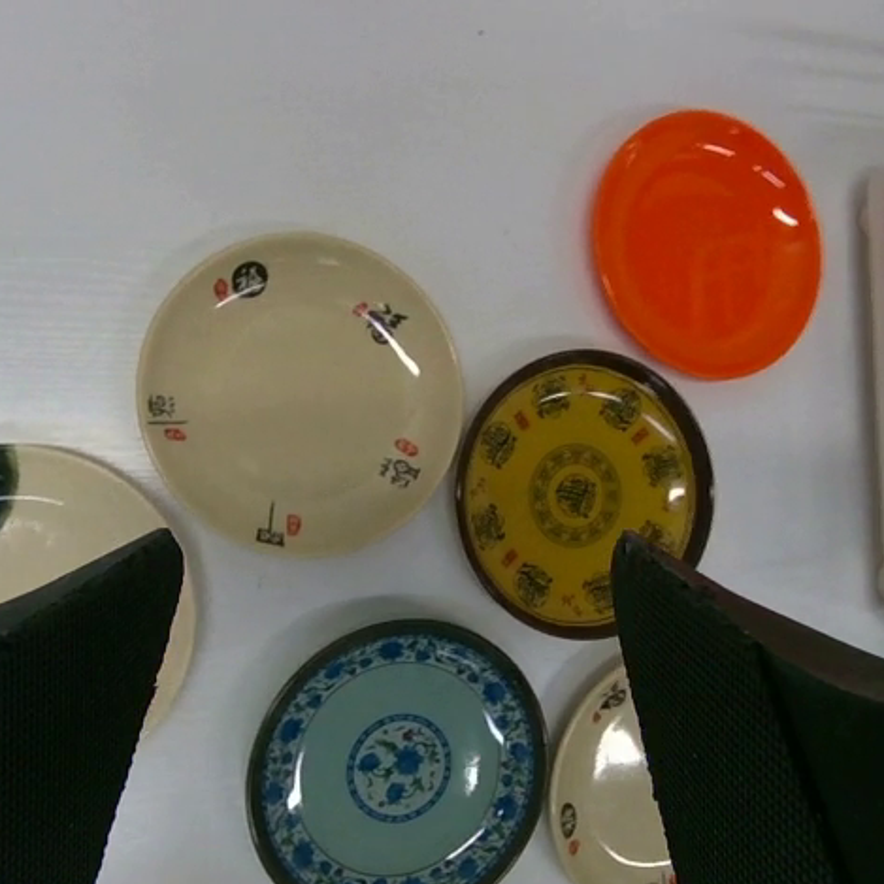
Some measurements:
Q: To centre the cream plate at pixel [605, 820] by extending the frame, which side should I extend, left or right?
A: Right
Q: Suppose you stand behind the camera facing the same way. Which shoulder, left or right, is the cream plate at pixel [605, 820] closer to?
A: Right
